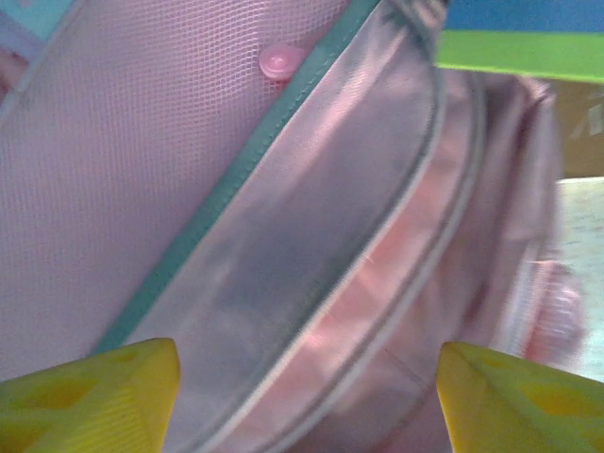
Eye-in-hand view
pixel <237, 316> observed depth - 13.7 cm
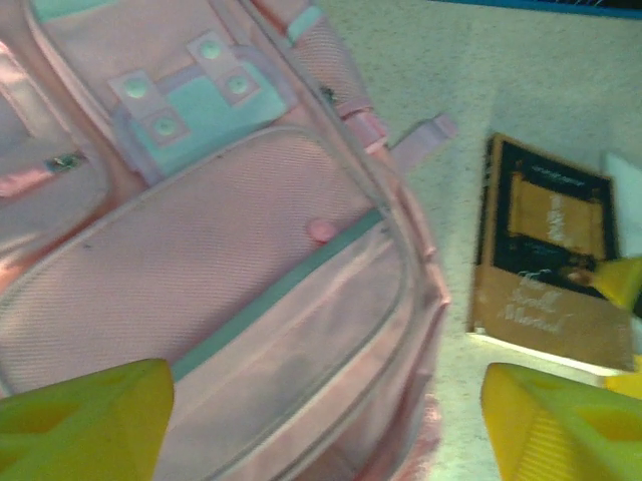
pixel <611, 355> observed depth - 33.9 cm
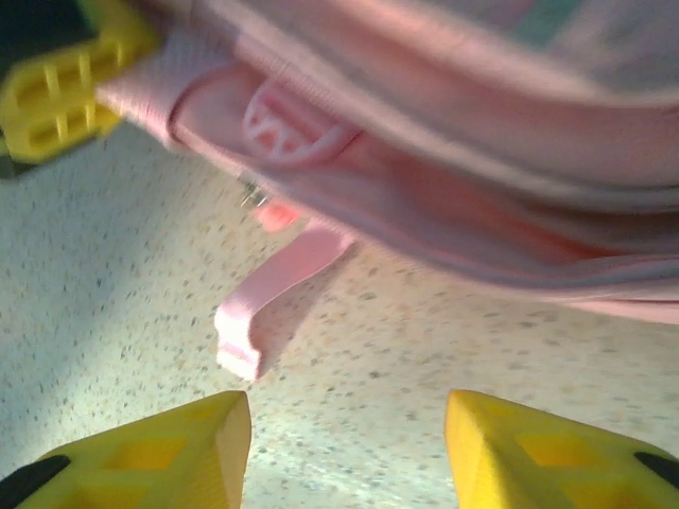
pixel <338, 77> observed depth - 12.6 cm
